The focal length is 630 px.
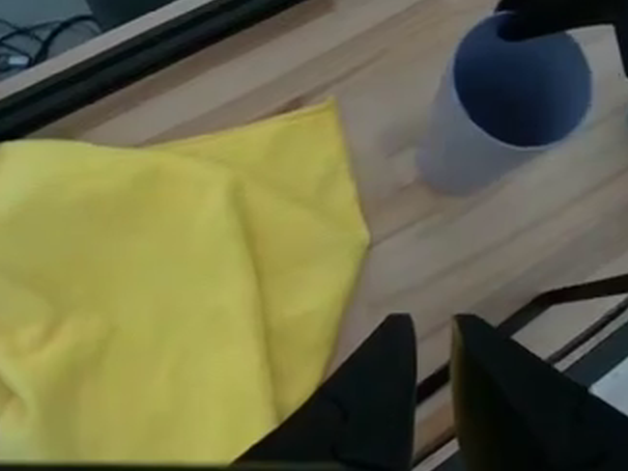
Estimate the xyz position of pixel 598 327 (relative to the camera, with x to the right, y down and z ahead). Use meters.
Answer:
(0.128, 0.042, 0.271)

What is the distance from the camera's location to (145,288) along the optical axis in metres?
0.405

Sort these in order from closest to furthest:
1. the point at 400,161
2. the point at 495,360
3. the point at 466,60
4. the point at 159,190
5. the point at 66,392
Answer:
the point at 495,360 → the point at 466,60 → the point at 66,392 → the point at 159,190 → the point at 400,161

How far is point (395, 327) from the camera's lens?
0.099m

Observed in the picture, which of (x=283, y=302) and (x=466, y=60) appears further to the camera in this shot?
(x=283, y=302)

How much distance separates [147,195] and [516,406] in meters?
0.362

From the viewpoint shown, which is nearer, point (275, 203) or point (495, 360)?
point (495, 360)

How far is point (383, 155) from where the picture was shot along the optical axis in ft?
1.438

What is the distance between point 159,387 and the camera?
0.396m

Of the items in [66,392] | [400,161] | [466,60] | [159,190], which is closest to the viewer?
[466,60]

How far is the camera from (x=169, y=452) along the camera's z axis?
386 mm

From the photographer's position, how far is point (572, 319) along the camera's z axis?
419 millimetres

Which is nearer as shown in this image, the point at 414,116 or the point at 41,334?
the point at 41,334

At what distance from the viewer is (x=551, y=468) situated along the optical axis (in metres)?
0.059

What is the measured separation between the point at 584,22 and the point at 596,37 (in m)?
0.210

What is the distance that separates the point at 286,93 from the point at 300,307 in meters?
0.152

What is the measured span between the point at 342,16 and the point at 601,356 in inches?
12.48

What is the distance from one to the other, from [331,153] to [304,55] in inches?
3.02

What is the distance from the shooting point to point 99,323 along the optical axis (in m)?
0.398

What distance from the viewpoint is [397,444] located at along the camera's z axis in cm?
6.4

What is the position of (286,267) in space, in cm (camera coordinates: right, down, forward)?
(-1.7, 2.1, 40.8)

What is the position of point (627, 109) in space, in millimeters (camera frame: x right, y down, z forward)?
(236, -96, 450)

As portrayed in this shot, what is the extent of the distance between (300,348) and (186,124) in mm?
171
